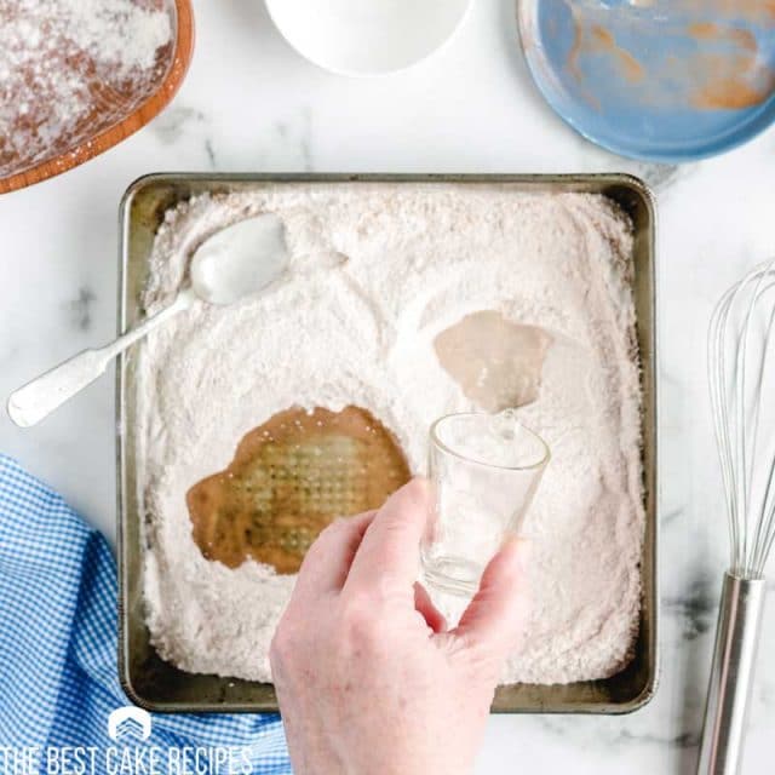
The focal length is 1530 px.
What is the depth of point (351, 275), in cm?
64.1
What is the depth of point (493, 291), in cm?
64.0
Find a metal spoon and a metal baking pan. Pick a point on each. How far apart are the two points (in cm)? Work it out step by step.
Metal spoon: pixel (208, 283), depth ~ 63.8 cm
Metal baking pan: pixel (262, 696), depth ~ 64.7 cm
Offset in the image plane ~ 17.6 cm
Depth offset = 64.7 - 63.8 = 0.9 cm
Distance = sqrt(offset in the image plane**2 + depth offset**2) = sqrt(17.6**2 + 0.9**2) = 17.6 cm
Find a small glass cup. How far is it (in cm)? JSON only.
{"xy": [476, 494], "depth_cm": 56.4}
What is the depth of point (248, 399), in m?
0.645
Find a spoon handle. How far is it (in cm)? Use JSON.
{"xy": [80, 371], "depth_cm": 62.5}
